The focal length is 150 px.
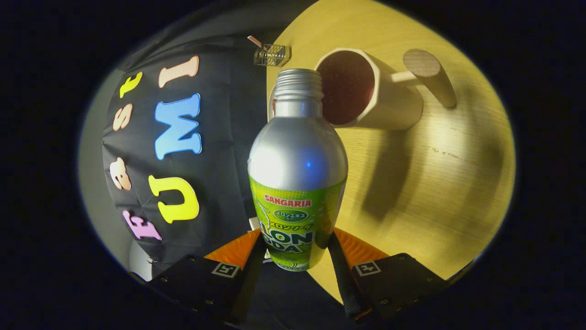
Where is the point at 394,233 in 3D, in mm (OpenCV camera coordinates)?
(135, 105, 151)

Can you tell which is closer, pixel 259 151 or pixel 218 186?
pixel 259 151

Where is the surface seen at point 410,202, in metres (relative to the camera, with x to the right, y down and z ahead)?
(0.137, 0.049, 0.133)

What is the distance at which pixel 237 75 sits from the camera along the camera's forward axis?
0.570 meters

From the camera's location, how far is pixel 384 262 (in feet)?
0.198

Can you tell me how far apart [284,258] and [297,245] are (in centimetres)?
3.2

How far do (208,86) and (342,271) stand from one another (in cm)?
84.1

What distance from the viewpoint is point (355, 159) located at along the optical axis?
0.684ft

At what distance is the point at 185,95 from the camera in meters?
0.475

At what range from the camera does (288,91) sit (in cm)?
7.0

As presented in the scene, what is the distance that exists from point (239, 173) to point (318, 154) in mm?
684

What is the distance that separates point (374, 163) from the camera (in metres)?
0.181

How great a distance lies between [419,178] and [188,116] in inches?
32.75

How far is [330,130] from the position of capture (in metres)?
0.081

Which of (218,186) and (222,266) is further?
(218,186)

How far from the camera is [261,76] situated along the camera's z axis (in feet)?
2.043

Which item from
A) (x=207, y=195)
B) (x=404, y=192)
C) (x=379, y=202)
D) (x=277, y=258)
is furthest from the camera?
(x=207, y=195)

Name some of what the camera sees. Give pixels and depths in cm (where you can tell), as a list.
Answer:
- wooden table (435,183)
- pale cup (366,89)
- silver aluminium bottle (296,169): 7.0 cm
- black booth wall (219,151): 62.8 cm
- round wooden handle (430,75)
